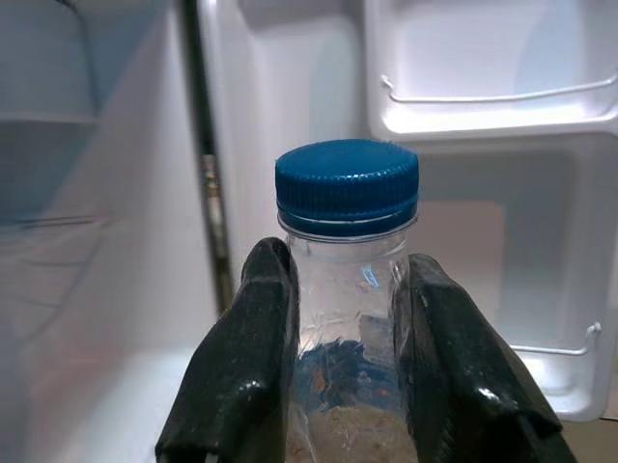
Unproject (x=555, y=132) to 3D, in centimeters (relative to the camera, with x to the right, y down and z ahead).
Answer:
(16.9, -6.8, 27.1)

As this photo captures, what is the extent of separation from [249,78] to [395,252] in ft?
1.023

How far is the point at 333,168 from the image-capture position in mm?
73

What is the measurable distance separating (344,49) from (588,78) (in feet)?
0.596

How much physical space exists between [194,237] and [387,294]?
32.8 cm

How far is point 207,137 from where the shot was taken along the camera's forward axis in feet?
1.222

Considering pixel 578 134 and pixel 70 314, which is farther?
pixel 70 314

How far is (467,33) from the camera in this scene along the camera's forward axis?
0.296 meters

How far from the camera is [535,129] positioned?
0.277 metres

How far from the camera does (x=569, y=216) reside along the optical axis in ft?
0.978

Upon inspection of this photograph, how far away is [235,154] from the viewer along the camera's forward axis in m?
0.373

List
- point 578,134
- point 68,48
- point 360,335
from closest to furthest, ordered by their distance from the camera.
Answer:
point 360,335 < point 578,134 < point 68,48

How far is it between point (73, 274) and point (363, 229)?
0.421 metres

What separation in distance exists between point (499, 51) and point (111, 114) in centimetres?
33.4

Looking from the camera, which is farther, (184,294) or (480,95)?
(184,294)

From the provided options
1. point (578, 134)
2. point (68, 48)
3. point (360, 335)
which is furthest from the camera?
point (68, 48)

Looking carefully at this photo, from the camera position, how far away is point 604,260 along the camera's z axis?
0.929ft

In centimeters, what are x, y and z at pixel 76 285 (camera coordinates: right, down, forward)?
(-24.5, 5.8, 40.7)

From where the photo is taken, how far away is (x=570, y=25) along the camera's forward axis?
281 millimetres

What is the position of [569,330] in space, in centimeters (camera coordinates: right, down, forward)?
(21.0, 8.2, 32.0)

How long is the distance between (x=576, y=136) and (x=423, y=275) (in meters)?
0.258

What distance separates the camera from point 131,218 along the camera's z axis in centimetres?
38.6
